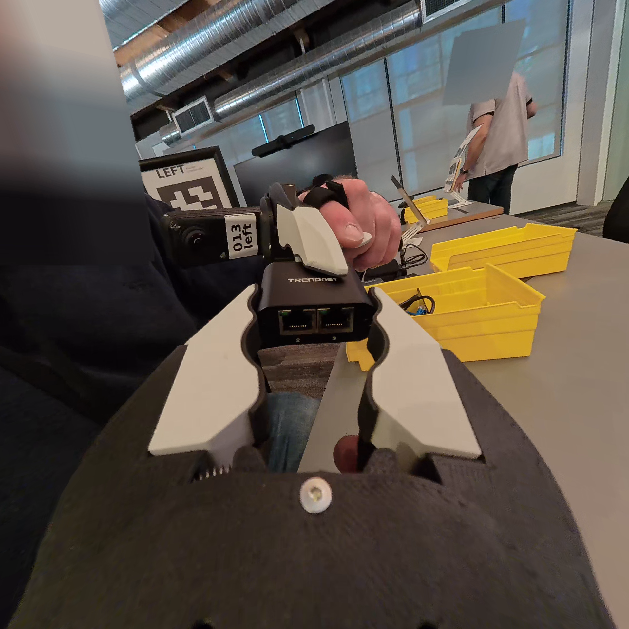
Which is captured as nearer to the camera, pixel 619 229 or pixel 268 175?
pixel 619 229

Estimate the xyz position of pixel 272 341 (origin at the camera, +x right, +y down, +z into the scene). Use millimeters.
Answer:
(-19, 12, 120)

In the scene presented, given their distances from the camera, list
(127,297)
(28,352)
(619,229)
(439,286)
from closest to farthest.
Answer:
(28,352) < (127,297) < (439,286) < (619,229)

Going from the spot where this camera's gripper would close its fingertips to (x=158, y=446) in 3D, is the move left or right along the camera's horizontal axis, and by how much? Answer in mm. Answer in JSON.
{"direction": "left", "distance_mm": 37}

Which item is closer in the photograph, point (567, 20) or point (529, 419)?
point (529, 419)

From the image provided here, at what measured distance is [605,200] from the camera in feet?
12.493

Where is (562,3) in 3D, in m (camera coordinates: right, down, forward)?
(3.157, -3.966, 3.361)

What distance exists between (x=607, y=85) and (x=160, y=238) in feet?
18.234

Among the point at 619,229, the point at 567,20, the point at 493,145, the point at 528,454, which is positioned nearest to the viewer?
the point at 528,454

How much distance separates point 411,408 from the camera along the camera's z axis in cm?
7.1

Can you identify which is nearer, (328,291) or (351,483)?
(351,483)

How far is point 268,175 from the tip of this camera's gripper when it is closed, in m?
4.036

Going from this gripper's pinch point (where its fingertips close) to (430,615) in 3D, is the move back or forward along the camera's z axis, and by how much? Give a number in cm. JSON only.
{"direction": "back", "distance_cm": 11.5}

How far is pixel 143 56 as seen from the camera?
9.408 ft

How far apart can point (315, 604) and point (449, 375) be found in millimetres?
64

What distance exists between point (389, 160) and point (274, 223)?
17.025ft

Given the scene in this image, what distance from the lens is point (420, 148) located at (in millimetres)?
4350

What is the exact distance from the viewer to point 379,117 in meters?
4.311

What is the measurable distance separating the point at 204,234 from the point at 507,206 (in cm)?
305.1

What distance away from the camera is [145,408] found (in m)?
0.070

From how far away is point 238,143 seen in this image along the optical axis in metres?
4.823

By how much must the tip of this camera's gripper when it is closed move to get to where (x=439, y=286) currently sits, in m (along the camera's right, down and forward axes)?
(0.275, -0.047, 0.429)

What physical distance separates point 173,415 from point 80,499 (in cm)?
2.1

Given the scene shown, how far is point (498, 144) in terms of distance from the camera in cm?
212.6

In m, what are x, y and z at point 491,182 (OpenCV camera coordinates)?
(1.528, -1.141, 2.277)

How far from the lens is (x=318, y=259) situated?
0.134 meters

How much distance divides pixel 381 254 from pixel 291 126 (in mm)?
5427
